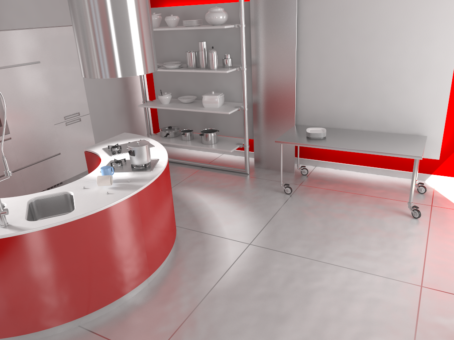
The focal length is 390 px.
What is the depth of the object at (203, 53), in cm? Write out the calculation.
Edges: (202, 41), (203, 68)
Actual span ≈ 34.9 cm
Span in the image = √((203 − 202)² + (68 − 41)²) = 27 px
Depth = focal length × actual span / span in the image = 390 × 34.9 / 27 = 504.1 cm
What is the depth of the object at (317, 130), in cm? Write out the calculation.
Edges: (306, 130), (326, 130)
Actual span ≈ 23.5 cm
Span in the image = 326 − 306 = 20 px
Depth = focal length × actual span / span in the image = 390 × 23.5 / 20 = 458.2 cm
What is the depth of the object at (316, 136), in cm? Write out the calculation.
Edges: (306, 135), (326, 135)
Actual span ≈ 23.2 cm
Span in the image = 326 − 306 = 20 px
Depth = focal length × actual span / span in the image = 390 × 23.2 / 20 = 452.4 cm
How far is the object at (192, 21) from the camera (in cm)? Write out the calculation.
Edges: (182, 22), (202, 22)
Actual span ≈ 24.8 cm
Span in the image = 202 − 182 = 20 px
Depth = focal length × actual span / span in the image = 390 × 24.8 / 20 = 483.6 cm
